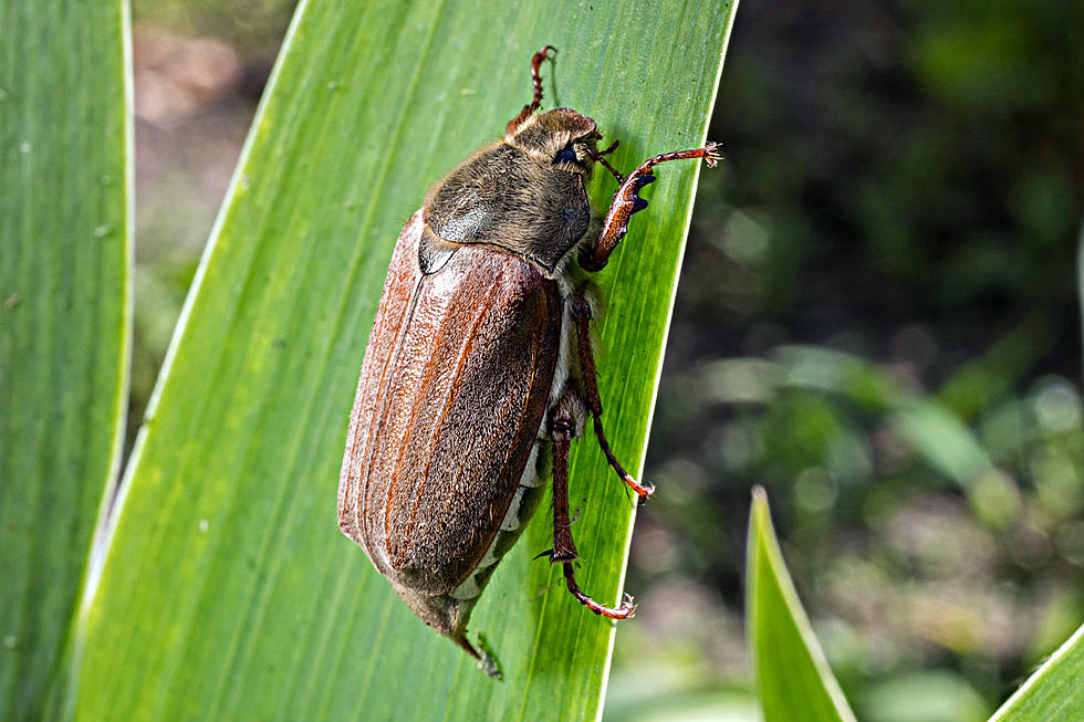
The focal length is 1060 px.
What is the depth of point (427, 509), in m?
0.052
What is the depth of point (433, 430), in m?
0.052
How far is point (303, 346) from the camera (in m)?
0.056
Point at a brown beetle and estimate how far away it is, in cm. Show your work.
Pixel: (485, 364)
Edges: (418, 616), (546, 45)
Span in pixels = √((546 - 418)² + (616 - 45)²) = 585 px
Real span ≈ 2.9 cm
Depth = focal length · real span / span in pixels = 1060 · 2.9 / 585 = 5.3 cm
